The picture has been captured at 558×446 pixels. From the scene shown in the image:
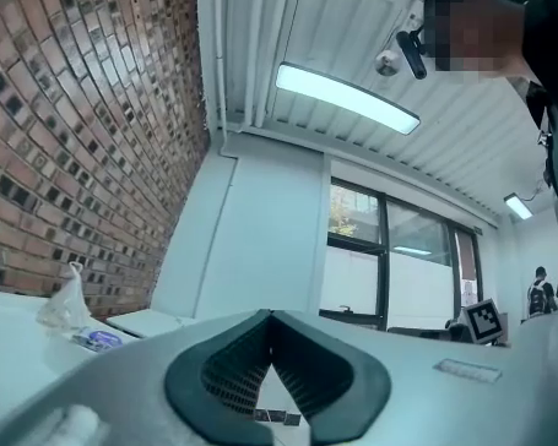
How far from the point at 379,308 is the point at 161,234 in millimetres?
2368

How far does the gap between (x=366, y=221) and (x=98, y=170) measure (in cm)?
259.1

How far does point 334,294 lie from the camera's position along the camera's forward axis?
191.2cm

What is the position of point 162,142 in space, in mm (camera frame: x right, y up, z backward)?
(-722, 504, -975)

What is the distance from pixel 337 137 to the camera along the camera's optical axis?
2.118 metres

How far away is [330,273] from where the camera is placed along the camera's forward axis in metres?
1.988

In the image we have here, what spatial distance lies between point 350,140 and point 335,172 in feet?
1.443

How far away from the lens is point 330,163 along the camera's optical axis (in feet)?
6.799

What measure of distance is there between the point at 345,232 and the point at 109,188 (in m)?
2.222

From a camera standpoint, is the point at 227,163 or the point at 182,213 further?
the point at 227,163

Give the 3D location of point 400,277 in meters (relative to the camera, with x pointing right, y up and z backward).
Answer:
(1.581, -0.709, -2.148)

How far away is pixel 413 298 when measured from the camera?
2088mm

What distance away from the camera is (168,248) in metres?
1.438

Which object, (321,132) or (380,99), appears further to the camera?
(321,132)

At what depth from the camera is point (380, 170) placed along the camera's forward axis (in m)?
2.176

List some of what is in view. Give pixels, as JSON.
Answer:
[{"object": "plastic bag", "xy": [68, 299]}, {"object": "wet wipes pack", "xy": [99, 338]}]

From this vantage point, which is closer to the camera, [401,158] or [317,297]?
[317,297]

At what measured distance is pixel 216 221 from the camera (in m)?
1.607
